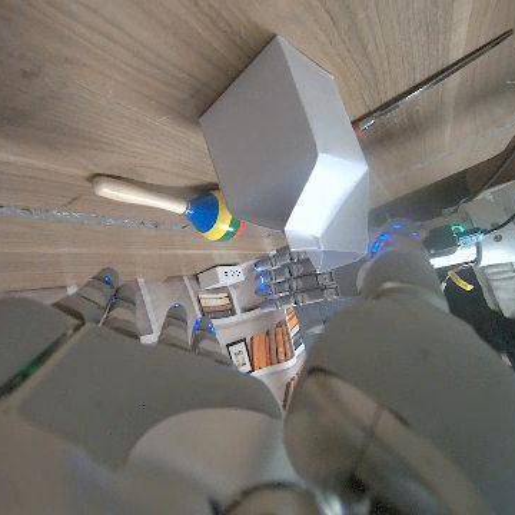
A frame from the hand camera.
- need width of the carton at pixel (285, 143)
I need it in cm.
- 9.1 centimetres.
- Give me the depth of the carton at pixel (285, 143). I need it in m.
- 0.185 metres.
